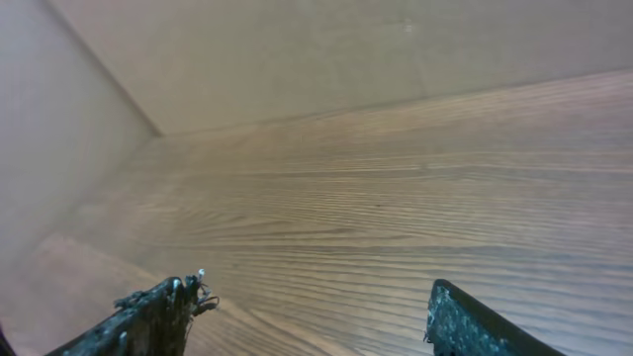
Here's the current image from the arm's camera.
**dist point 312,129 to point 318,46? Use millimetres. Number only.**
142

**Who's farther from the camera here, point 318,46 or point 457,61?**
point 318,46

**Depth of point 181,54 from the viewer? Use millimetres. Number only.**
692

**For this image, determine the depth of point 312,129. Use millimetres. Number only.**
591

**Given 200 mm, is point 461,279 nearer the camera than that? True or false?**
false

